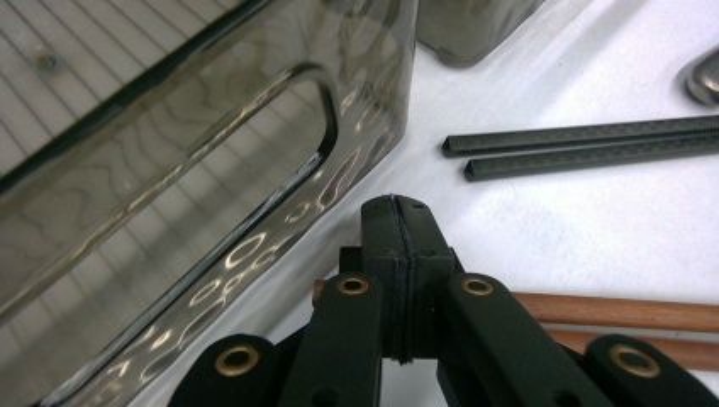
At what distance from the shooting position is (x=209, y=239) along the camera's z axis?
11.7 cm

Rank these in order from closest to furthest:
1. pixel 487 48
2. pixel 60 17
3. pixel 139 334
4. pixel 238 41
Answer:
pixel 238 41 < pixel 139 334 < pixel 487 48 < pixel 60 17

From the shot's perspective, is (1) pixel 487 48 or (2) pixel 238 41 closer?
(2) pixel 238 41

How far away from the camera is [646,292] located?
103 millimetres

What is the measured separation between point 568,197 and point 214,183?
115mm

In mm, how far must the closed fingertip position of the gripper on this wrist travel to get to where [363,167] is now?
20

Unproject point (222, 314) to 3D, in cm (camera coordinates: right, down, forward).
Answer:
(-4.0, 3.3, 10.9)

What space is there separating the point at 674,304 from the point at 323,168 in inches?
3.73

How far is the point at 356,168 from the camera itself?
0.365ft

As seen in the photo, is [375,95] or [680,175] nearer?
[375,95]

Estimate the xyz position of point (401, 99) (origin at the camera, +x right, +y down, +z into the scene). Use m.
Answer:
(0.012, -0.029, 0.103)

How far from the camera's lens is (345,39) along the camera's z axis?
6.7 centimetres

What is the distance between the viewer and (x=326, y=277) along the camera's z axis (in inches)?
4.35

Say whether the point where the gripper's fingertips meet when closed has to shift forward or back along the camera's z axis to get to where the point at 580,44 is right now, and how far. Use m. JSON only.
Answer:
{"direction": "forward", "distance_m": 0.024}

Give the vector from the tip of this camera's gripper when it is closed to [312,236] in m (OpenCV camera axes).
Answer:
(-0.025, 0.004, 0.003)

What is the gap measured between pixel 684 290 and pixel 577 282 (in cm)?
2.8

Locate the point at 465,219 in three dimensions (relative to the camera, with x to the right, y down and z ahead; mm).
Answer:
(33, 5, 114)

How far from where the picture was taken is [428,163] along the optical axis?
0.402 feet

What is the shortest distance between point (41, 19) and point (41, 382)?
0.487 ft

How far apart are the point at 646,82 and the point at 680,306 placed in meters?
0.081

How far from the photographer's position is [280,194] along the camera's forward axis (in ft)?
0.287

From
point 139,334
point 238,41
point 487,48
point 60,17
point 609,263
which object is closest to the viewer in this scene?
point 238,41

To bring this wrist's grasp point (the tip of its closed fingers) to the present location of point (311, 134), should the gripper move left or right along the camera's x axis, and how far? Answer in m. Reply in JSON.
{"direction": "left", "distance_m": 0.027}

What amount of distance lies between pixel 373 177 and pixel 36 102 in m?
0.134

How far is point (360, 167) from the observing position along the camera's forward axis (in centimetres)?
11.2

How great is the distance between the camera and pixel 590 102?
127 millimetres

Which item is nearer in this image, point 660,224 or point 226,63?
point 226,63
